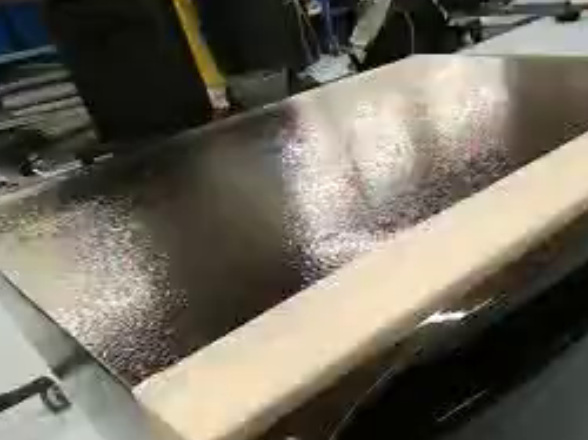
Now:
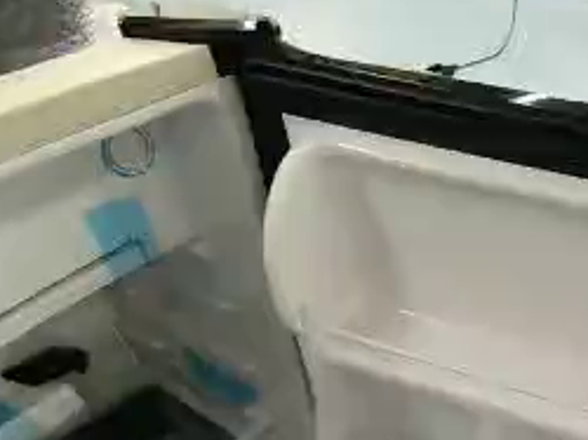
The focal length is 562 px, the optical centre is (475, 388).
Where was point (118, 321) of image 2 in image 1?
hidden
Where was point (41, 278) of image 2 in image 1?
hidden
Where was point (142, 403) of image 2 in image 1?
hidden
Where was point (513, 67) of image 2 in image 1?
out of view
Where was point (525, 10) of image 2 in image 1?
out of view
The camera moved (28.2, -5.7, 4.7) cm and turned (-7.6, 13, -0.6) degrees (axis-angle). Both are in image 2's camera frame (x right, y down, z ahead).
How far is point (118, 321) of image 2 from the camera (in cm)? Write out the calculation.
In image 1: hidden, so can't triangulate
Depth ≈ 73.6 cm
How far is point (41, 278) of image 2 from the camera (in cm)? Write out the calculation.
In image 1: hidden, so can't triangulate
Depth ≈ 39.5 cm
